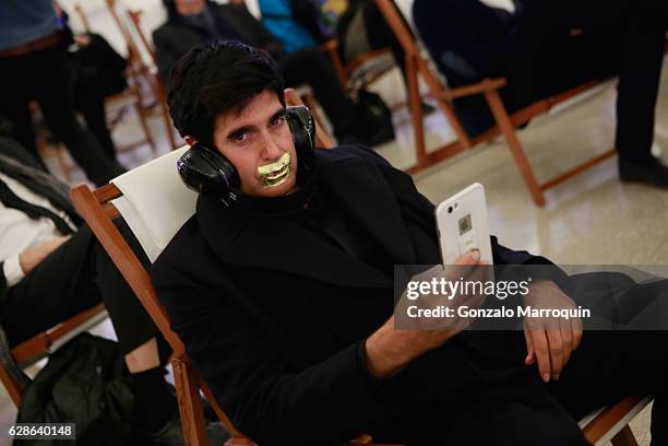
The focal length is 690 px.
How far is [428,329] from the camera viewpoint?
954 millimetres

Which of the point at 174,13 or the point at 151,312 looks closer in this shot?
the point at 151,312

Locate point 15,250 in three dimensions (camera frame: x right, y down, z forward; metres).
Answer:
(-0.89, 0.08, 1.93)

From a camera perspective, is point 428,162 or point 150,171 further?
point 428,162

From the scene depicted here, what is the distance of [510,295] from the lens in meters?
1.15

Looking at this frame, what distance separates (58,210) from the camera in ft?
6.75

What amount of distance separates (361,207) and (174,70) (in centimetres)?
40

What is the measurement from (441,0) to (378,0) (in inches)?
11.6

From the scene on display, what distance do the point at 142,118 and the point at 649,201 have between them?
11.7 ft

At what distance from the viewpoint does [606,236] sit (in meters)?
2.24

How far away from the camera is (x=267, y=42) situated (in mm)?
3941

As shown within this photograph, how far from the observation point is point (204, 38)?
12.3 feet

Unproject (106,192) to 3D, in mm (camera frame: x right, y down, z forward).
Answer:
(-440, -58, 1329)

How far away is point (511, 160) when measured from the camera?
3094 mm

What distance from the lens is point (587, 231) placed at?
2314 millimetres

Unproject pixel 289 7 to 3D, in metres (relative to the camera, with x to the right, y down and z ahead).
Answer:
(-0.25, -1.23, 3.93)

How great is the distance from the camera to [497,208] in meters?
2.68

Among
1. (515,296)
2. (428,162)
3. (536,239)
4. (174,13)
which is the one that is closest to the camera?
(515,296)

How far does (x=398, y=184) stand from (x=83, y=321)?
1.07m

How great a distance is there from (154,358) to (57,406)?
25cm

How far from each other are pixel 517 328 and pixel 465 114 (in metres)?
1.79

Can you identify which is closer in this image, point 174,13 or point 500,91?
point 500,91

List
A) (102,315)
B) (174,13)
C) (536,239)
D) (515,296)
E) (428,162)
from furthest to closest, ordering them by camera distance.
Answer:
(174,13), (428,162), (536,239), (102,315), (515,296)
